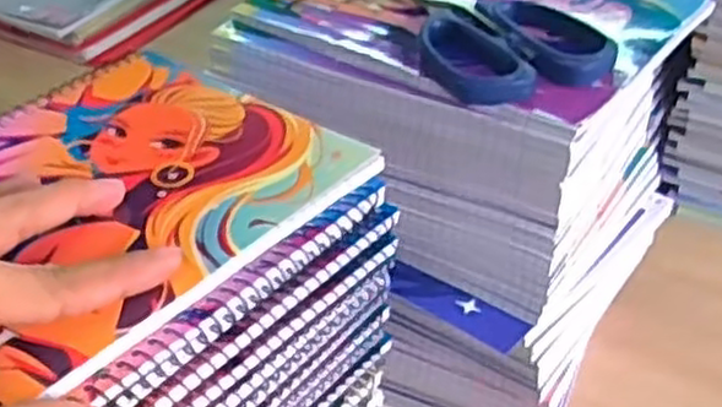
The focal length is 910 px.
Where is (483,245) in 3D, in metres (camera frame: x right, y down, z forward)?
(0.060, 0.021, 0.447)

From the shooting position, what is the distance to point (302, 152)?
0.361m

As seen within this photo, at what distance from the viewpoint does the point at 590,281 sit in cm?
48.0

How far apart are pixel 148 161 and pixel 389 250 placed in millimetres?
104

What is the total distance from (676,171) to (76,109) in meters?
0.480

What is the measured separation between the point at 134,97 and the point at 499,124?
159mm

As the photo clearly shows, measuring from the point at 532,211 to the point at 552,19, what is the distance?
0.093 metres

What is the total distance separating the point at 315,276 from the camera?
0.345 metres

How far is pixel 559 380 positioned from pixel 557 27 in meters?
0.191

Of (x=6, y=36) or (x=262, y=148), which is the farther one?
(x=6, y=36)

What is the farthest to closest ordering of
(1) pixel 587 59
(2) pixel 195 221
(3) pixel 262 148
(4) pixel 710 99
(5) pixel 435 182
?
(4) pixel 710 99 → (5) pixel 435 182 → (1) pixel 587 59 → (3) pixel 262 148 → (2) pixel 195 221

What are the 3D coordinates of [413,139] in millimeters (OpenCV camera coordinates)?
(25, -30, 431)

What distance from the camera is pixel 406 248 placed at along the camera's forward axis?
476 millimetres

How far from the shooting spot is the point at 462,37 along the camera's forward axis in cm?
41.9

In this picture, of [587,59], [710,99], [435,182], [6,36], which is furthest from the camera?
[6,36]

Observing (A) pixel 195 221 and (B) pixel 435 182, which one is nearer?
(A) pixel 195 221

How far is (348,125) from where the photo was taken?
0.445m

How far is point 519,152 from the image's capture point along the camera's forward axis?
0.397 m

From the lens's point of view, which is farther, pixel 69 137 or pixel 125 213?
pixel 69 137

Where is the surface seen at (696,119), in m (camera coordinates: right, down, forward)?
(0.245, -0.061, 0.668)

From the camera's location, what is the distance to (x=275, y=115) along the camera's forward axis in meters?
0.384

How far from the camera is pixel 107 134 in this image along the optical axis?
37.4 centimetres

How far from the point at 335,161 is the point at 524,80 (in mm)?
92
